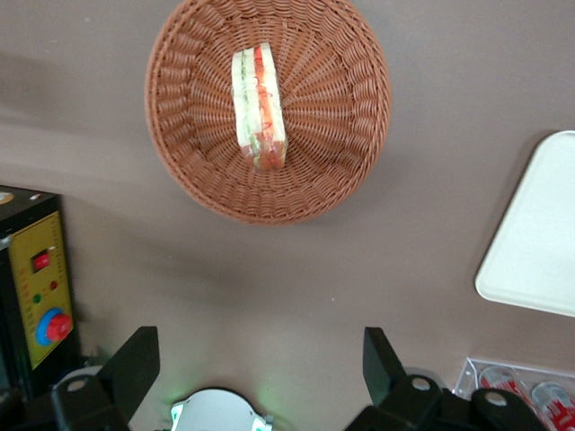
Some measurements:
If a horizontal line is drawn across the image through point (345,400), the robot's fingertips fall above it.
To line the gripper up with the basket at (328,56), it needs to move 0.062 m right.
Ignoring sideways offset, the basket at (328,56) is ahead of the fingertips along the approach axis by 0.305 m.
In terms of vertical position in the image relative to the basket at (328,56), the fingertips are further down.
